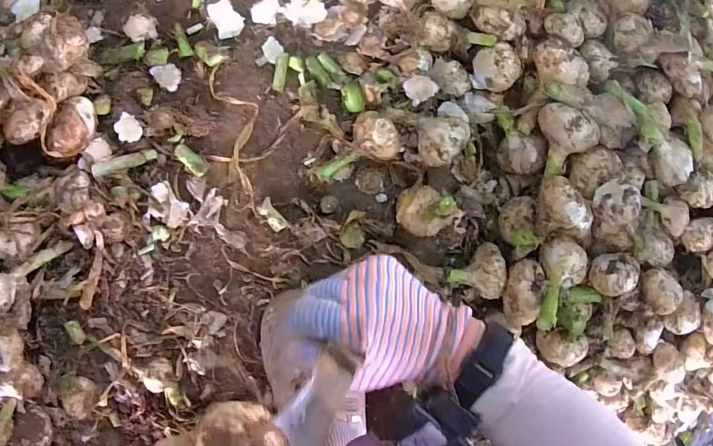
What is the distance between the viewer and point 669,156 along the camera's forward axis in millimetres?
343

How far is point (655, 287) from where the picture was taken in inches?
14.50

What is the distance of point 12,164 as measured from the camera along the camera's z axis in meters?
0.32

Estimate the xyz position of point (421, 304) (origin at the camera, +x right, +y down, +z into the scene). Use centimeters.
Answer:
(4.4, 5.4, 28.5)

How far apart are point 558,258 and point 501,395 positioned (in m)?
0.20

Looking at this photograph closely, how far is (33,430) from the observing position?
0.27 metres

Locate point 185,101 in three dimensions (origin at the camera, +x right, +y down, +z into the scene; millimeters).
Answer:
(-157, -122, 378)

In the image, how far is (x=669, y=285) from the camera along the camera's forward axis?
14.30 inches

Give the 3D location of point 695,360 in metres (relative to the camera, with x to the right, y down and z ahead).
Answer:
(0.412, 0.130, 0.376)

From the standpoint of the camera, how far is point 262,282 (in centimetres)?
40.1

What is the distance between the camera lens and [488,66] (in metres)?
0.39

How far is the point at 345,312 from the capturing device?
0.25 metres

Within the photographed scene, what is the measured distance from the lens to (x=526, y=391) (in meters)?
0.26
